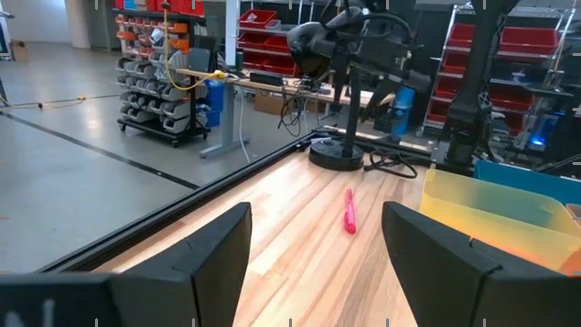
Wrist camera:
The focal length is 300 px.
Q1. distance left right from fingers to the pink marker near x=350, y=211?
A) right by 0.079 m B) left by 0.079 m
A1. A

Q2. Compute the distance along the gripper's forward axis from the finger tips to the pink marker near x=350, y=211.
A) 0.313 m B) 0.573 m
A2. A

